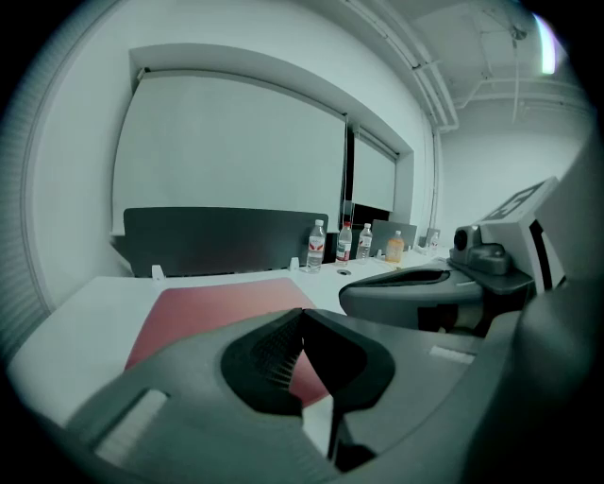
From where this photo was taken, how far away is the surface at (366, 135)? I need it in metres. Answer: 0.974 m
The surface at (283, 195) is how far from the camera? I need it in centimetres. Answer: 73.0 cm
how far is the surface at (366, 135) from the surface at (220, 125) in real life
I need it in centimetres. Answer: 108.2 cm
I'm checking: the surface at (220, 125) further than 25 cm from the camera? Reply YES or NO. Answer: YES
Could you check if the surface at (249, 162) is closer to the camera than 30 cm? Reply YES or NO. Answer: NO
